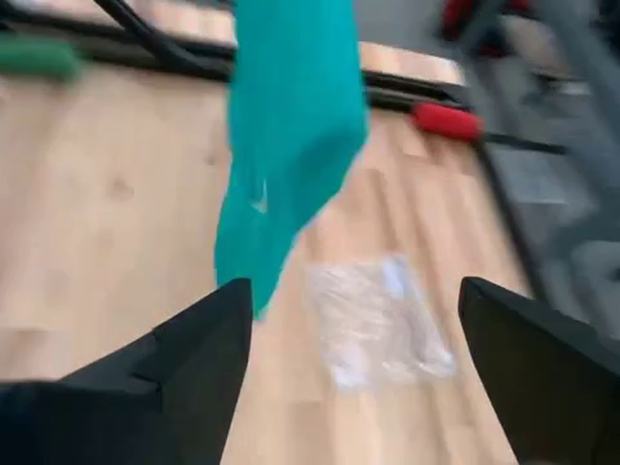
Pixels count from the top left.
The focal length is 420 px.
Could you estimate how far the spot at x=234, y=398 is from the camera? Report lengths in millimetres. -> roughly 91 mm
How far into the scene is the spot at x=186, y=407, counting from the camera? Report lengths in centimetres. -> roughly 7 cm
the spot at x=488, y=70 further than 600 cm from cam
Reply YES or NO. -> NO
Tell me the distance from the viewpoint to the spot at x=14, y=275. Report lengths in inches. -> roughly 16 in
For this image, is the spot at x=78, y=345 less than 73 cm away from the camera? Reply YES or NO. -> YES
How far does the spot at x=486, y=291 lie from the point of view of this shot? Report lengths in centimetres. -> roughly 10 cm
